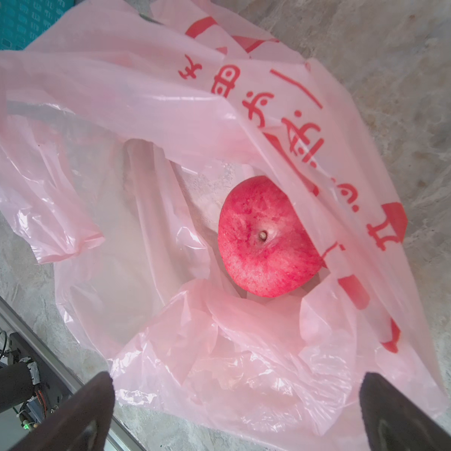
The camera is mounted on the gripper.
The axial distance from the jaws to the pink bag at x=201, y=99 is 62 mm.
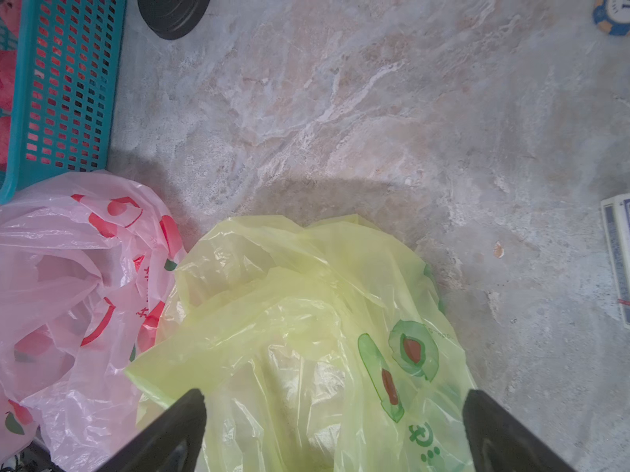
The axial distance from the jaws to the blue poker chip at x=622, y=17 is 185 mm.
